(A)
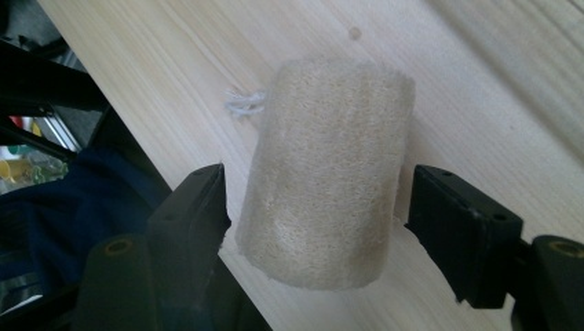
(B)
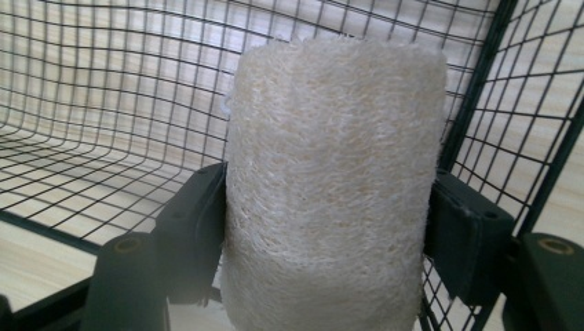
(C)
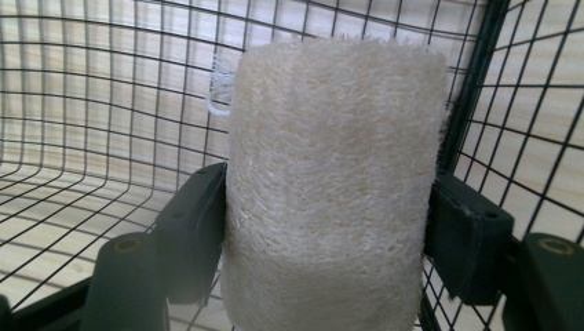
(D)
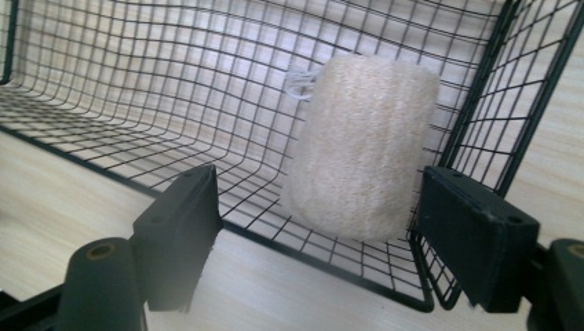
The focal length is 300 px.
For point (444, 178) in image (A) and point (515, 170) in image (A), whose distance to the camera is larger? Point (515, 170) in image (A)
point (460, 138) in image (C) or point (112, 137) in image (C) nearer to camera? Point (460, 138) in image (C)
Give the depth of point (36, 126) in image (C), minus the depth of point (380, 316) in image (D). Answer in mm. -35 mm
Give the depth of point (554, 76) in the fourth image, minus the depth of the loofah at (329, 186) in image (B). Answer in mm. 27 mm
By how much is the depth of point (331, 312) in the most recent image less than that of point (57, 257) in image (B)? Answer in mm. 32 mm
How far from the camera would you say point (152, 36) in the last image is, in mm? 224 mm
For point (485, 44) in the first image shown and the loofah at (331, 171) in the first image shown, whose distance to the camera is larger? Point (485, 44) in the first image shown
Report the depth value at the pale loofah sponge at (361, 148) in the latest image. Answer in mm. 127 mm
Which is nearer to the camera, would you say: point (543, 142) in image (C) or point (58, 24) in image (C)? Point (543, 142) in image (C)
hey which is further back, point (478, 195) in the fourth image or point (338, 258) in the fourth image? Point (338, 258) in the fourth image
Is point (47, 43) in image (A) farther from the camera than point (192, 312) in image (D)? Yes
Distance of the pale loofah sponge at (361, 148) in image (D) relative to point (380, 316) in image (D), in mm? 130 mm
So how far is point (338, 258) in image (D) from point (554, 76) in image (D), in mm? 148 mm
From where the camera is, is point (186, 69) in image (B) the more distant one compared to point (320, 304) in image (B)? Yes
